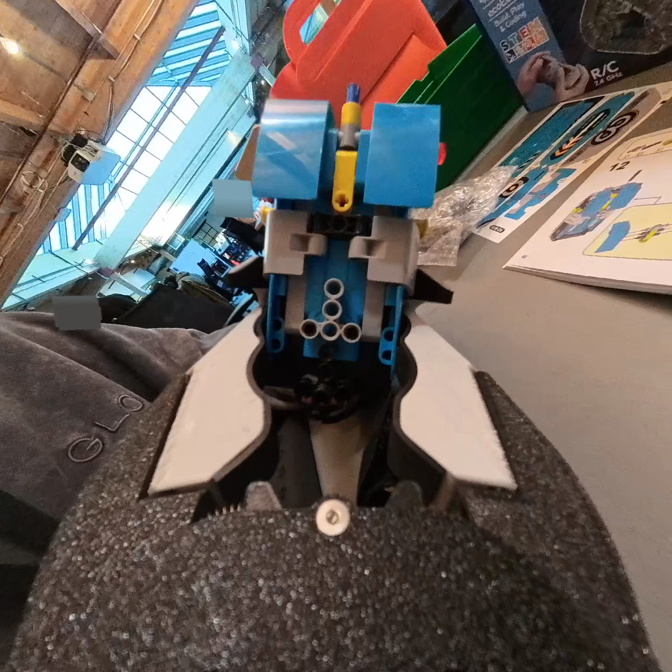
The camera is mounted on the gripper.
sensor-to-booklet at pixel 604,234 distance	18.7 cm
sensor-to-box at pixel 548,43 distance	27.9 cm
sensor-to-orange bin at pixel 357,43 distance	48.1 cm
sensor-to-green bin at pixel 464,90 distance	35.4 cm
